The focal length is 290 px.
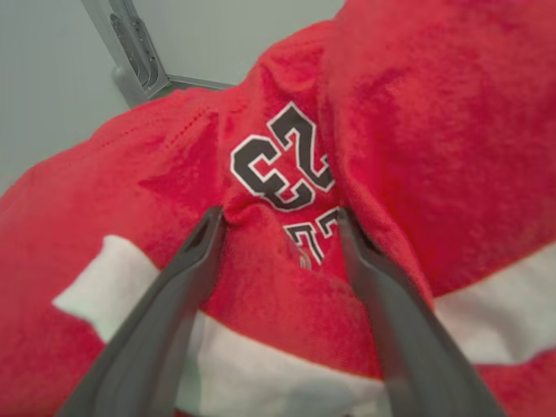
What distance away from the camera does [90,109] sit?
48.7 cm

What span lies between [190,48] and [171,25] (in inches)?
2.76

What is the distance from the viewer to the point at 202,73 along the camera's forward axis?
0.78m

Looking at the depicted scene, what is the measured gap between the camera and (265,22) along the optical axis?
585 millimetres

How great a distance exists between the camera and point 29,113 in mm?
402

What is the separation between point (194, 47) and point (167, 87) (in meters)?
0.18

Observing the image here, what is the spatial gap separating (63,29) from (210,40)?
1.144 ft

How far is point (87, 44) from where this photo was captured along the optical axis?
443 millimetres

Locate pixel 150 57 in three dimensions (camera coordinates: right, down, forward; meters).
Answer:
(-0.371, -0.440, 0.791)

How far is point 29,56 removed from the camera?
0.38 m

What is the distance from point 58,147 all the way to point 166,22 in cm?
44.7

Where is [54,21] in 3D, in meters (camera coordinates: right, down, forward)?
(-0.332, -0.278, 0.387)

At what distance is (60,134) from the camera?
0.46 metres

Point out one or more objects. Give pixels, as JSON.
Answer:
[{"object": "garment", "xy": [167, 170]}]

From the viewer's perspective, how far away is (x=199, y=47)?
0.71 meters
